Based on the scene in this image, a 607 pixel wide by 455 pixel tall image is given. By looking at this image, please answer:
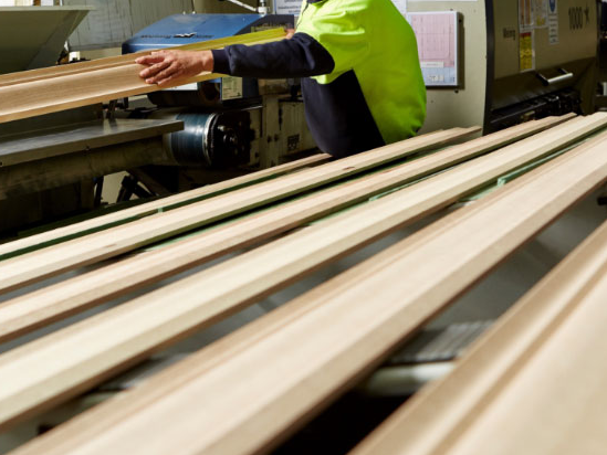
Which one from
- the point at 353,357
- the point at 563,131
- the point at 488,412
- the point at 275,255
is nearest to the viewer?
the point at 488,412

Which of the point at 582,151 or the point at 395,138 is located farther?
the point at 395,138

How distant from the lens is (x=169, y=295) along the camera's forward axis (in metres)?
0.83

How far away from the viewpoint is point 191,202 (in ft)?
4.94

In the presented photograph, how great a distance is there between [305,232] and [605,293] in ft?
1.47

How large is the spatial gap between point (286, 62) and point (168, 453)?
1.74 m

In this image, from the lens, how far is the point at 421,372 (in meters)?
0.65

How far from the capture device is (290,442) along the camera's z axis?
0.64 m

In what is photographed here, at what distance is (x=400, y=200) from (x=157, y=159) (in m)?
1.36

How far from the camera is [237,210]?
1.33 m

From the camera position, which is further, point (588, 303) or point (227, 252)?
point (227, 252)

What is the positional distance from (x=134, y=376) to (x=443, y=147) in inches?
63.8

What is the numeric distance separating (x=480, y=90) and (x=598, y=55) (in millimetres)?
1727

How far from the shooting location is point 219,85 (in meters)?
2.72

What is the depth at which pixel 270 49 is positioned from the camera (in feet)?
6.94

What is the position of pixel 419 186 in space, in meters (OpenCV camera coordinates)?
(0.18, -0.06, 1.42)

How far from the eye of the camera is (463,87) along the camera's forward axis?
3.32 m

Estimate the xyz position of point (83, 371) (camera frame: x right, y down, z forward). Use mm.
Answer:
(-153, 101, 639)

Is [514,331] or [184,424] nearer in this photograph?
[184,424]

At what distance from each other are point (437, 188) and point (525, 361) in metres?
0.80

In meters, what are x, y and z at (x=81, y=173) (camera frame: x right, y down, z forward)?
(-0.54, -0.13, 2.25)

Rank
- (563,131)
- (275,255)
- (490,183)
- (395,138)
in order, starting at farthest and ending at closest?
(395,138) → (563,131) → (490,183) → (275,255)

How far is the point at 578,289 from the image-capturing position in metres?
0.75
